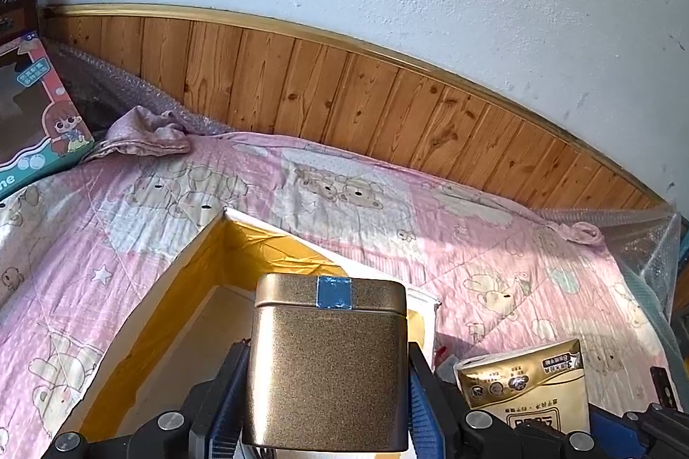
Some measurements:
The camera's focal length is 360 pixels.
the gold tin measured width - 4 centimetres
more remote of the gold tin and the pink bed quilt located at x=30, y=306 - The pink bed quilt
measured distance the open cardboard box located at x=183, y=282 to the gold tin located at x=329, y=370 - 25 centimetres
